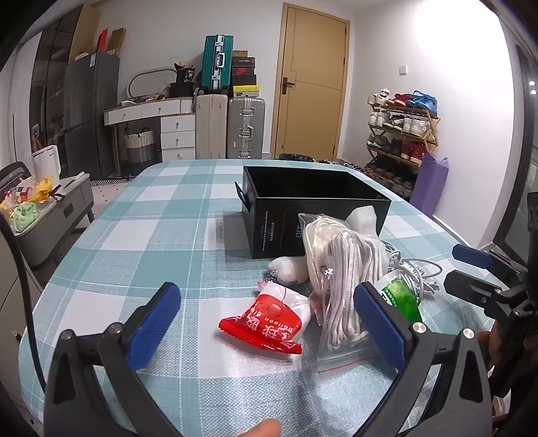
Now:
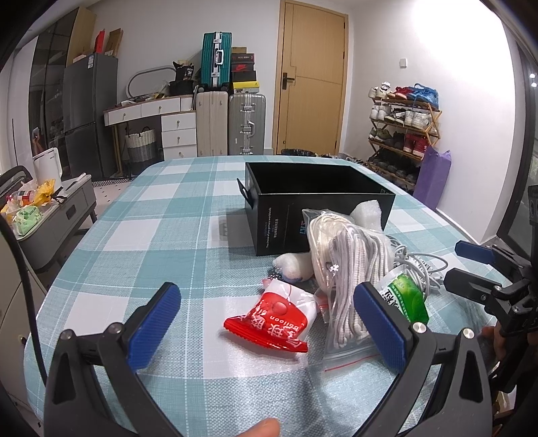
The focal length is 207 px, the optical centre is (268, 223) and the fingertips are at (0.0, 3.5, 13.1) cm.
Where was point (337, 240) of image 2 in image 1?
[332, 245]
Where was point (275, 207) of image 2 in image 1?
[271, 211]
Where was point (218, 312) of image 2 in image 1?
[213, 313]
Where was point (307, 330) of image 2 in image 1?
[301, 332]
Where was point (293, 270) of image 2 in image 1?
[288, 273]
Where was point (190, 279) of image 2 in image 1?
[186, 280]
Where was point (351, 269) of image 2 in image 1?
[345, 273]
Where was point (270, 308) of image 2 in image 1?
[265, 309]
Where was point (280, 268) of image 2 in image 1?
[275, 271]
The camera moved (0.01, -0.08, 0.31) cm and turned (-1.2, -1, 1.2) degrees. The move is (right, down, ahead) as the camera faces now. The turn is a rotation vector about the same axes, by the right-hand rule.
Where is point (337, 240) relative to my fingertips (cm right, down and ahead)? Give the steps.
Match in image 1: (332, 245)
Lens distortion: small
Without the rotation = (332, 245) rotated by (1.2, 1, -1.2) degrees = (336, 239)
Disparity in x = 336 - 337 = -1 px, too small to triangulate
Estimated depth ≈ 15.8 cm
Right of the camera ≈ 5.5 cm
Down from the camera ≈ 1.4 cm
Offset = (right, down, depth) - fingertips = (5.5, 1.4, 15.8) - (0.0, 3.5, 13.1) = (5.5, -2.1, 2.7) cm
Is that point where the fingertips would close? no
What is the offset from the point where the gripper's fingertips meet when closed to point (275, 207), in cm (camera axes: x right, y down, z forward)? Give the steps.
Match in image 1: (271, 211)
Lens distortion: small
Without the rotation = (271, 211) rotated by (1.2, 1, -1.2) degrees = (274, 207)
Disparity in x = 274 - 275 = -1 px, too small to triangulate
Estimated depth ≈ 19.8 cm
Right of the camera = (x - centre x) × depth / focal length = (275 - 268) × 19.8 / 207 = 0.7 cm
Down from the camera = (y - centre y) × depth / focal length = (207 - 223) × 19.8 / 207 = -1.5 cm
Offset = (right, down, depth) - fingertips = (0.7, -1.5, 19.8) - (0.0, 3.5, 13.1) = (0.7, -5.0, 6.7) cm
Is that point where the fingertips would close? no
